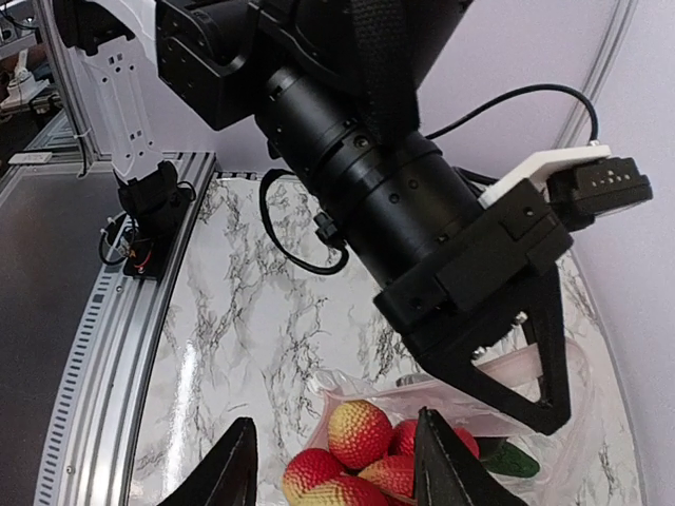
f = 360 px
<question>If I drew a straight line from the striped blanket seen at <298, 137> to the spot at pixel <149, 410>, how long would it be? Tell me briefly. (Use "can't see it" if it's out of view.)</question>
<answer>can't see it</answer>
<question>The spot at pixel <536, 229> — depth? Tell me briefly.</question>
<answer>The spot at pixel <536, 229> sits about 10.1cm away.</answer>
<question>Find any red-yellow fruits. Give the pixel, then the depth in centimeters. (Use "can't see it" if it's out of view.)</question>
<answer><359, 432>, 17.7cm</answer>
